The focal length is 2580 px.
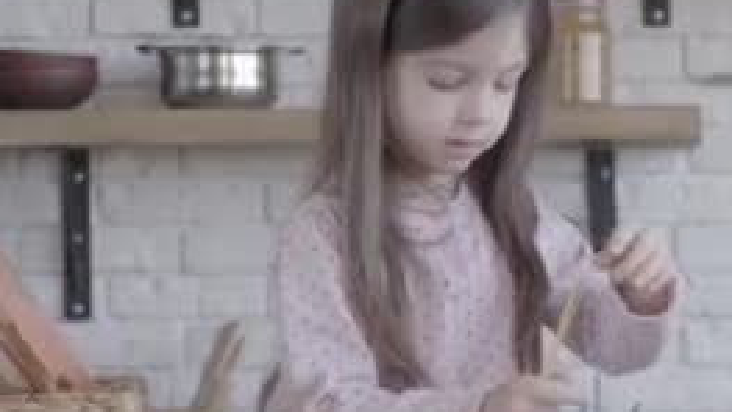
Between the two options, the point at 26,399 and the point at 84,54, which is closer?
the point at 26,399

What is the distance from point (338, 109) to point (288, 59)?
2.56m

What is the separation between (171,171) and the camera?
4.89 m

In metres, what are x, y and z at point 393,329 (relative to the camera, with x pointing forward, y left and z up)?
(2.22, -0.02, -0.11)

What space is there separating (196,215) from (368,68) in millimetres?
2626

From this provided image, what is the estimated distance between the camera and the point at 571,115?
14.8 feet

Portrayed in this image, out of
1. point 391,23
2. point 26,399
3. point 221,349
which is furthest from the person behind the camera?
point 221,349

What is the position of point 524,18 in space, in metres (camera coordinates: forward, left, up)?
(2.29, -0.14, 0.17)

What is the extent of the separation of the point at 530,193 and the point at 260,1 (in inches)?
97.5

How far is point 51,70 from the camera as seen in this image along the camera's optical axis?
4673 mm

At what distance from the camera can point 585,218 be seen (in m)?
4.78

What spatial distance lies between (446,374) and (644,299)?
19 centimetres

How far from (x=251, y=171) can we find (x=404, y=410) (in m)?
2.84

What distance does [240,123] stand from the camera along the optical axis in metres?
4.57

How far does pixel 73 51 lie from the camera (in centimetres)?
491

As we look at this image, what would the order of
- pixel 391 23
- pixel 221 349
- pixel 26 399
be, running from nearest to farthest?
pixel 26 399 → pixel 391 23 → pixel 221 349

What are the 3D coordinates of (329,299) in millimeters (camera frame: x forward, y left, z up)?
(2183, 30, -79)

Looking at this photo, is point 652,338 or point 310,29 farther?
point 310,29

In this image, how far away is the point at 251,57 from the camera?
460cm

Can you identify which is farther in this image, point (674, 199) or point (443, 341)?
point (674, 199)

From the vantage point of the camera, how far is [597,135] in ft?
14.8

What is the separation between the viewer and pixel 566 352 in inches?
87.8

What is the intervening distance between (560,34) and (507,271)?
2218 millimetres
